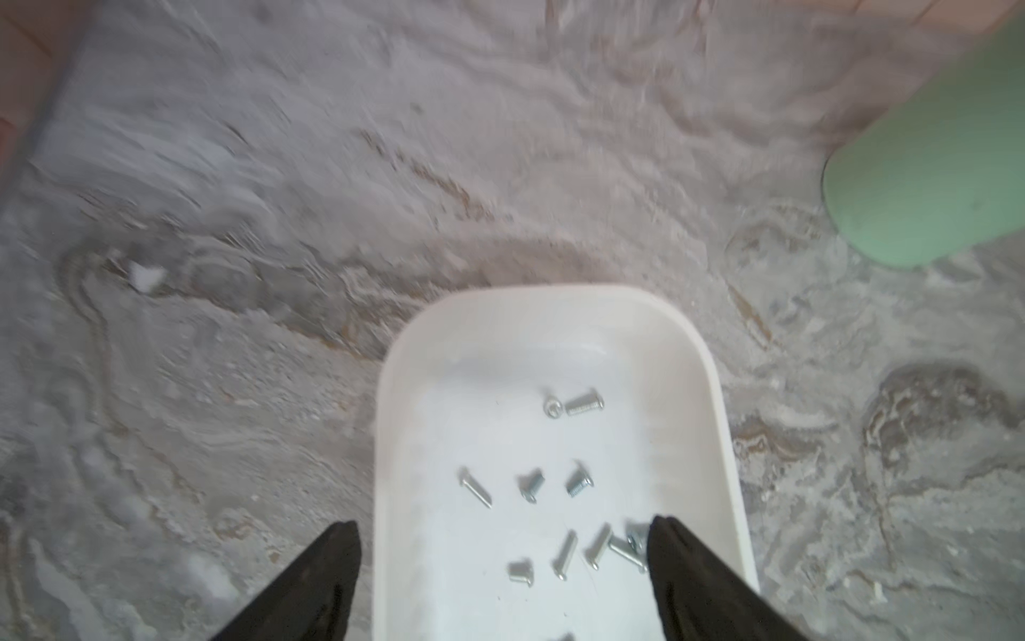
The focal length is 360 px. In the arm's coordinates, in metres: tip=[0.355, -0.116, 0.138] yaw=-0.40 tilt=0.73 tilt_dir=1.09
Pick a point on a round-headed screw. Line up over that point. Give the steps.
Round-headed screw: at (589, 401)
Spot straight below the gripper: (489, 474)
Error right in the picture ≈ 0.062 m
Error up in the picture ≈ 0.039 m
Picture right, in the arm's axes = (cos(yaw), sin(yaw)) = (cos(-0.40), sin(-0.40)) = (0.921, -0.389)
Picture up, in the arm's axes = (-sin(yaw), cos(yaw)) = (0.389, 0.921)
Move = error right × picture right + error up × picture up = 0.062 × (0.921, -0.389) + 0.039 × (0.389, 0.921) = (0.072, 0.012) m
Target = tip + move = (0.355, -0.116) + (0.072, 0.012) = (0.427, -0.104) m
Distance to move = √(0.072² + 0.012²) = 0.073 m
Lined up before the move (within 0.02 m)? 0.073 ≥ 0.02, so no
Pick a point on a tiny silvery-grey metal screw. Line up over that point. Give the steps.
Tiny silvery-grey metal screw: at (560, 564)
Spot straight below the gripper: (489, 474)
Error right in the picture ≈ 0.041 m
Error up in the picture ≈ -0.046 m
Picture right, in the arm's axes = (cos(yaw), sin(yaw)) = (cos(-0.40), sin(-0.40)) = (0.921, -0.389)
Picture up, in the arm's axes = (-sin(yaw), cos(yaw)) = (0.389, 0.921)
Move = error right × picture right + error up × picture up = 0.041 × (0.921, -0.389) + (-0.046) × (0.389, 0.921) = (0.020, -0.058) m
Target = tip + move = (0.355, -0.116) + (0.020, -0.058) = (0.375, -0.174) m
Distance to move = √(0.020² + (-0.058)²) = 0.061 m
Lined up before the move (within 0.02 m)? 0.061 ≥ 0.02, so no
